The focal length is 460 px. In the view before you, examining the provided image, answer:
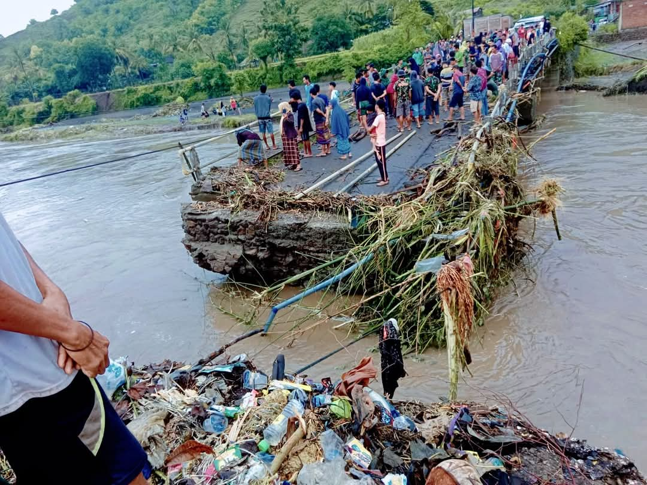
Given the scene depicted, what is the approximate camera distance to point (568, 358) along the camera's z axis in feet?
18.8

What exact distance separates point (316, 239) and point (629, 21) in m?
43.5

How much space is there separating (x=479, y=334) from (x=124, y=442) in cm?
545

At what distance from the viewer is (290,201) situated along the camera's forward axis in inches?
287

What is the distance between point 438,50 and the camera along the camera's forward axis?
20922 mm

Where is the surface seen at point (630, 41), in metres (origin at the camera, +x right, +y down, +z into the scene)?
(23.79, -15.58, 35.94)

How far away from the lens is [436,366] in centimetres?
576

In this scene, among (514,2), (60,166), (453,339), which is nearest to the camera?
(453,339)

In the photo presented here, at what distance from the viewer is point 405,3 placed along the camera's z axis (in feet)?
148

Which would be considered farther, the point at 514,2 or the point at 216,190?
the point at 514,2

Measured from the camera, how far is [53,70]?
72250 millimetres

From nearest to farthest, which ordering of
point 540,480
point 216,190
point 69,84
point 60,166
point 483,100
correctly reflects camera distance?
point 540,480
point 216,190
point 483,100
point 60,166
point 69,84

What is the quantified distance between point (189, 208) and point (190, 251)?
2.43 ft

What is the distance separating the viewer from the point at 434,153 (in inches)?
380

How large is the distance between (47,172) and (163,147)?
242 inches

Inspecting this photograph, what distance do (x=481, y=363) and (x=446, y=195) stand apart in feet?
7.83

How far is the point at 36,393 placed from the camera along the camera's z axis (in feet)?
4.57

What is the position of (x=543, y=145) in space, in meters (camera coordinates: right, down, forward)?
(7.80, -3.46, 16.48)

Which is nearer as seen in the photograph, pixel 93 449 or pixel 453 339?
pixel 93 449

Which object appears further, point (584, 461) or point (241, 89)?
point (241, 89)

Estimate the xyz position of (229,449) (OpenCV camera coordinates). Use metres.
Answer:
(-0.63, 1.40, 3.13)

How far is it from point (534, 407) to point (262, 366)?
3372mm

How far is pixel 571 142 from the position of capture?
1614cm
